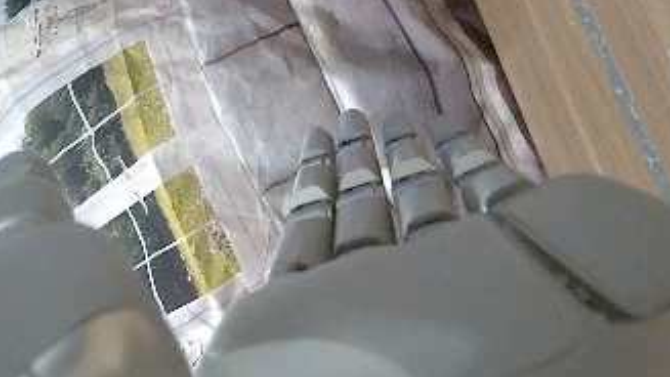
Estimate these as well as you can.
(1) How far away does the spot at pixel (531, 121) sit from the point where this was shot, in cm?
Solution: 53.2 cm
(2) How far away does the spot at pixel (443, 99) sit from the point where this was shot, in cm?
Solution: 59.5 cm
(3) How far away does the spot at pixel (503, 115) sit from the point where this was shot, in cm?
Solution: 59.0 cm
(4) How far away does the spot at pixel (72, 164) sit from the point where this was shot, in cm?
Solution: 63.4 cm
